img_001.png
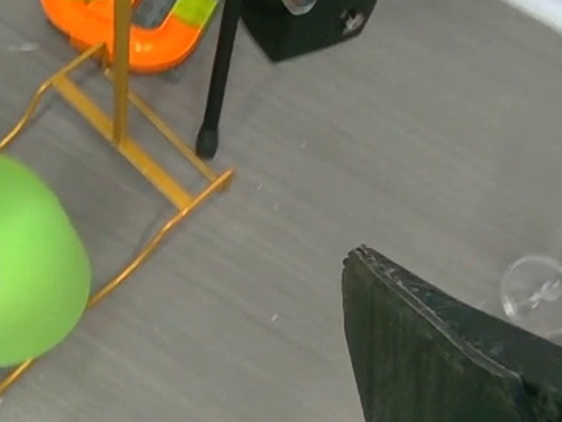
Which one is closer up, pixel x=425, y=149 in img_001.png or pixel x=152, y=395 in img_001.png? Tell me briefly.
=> It's pixel x=152, y=395 in img_001.png.
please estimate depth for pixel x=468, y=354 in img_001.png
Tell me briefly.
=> The depth is 0.092 m.
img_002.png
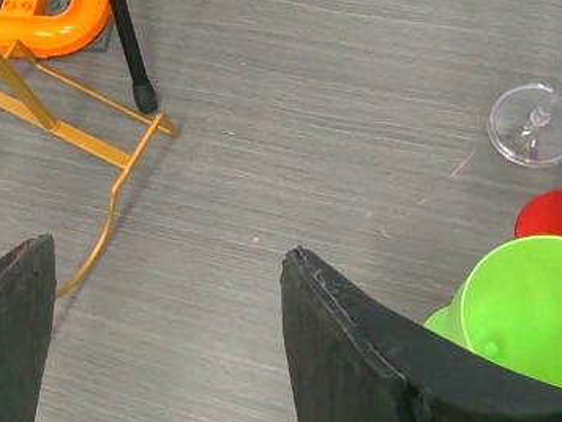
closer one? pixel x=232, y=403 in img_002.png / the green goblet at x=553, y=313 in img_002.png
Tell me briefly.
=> The green goblet at x=553, y=313 in img_002.png is closest.
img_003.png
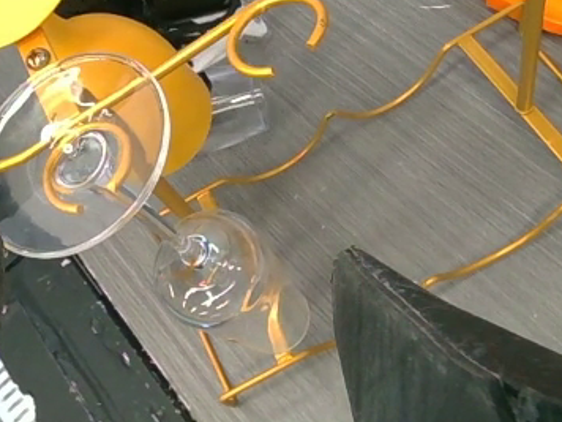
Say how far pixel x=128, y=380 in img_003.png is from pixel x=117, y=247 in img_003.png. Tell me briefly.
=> Estimated: 0.115 m.
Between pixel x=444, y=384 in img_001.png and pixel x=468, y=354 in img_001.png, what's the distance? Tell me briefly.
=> The distance is about 0.009 m.
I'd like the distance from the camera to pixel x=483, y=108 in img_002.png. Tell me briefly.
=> The camera is 0.558 m from pixel x=483, y=108 in img_002.png.
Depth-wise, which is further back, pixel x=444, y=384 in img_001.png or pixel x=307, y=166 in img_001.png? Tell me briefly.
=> Pixel x=307, y=166 in img_001.png sits farther back.
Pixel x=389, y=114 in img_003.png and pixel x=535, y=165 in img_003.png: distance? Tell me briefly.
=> Roughly 0.116 m.
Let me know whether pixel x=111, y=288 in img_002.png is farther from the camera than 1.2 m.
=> no
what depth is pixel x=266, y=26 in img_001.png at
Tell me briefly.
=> It's 0.603 m away.
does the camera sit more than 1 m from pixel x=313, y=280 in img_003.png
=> no
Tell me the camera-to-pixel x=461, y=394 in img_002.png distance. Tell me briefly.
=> I'd estimate 0.074 m.
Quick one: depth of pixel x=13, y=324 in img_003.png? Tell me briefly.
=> About 0.580 m.
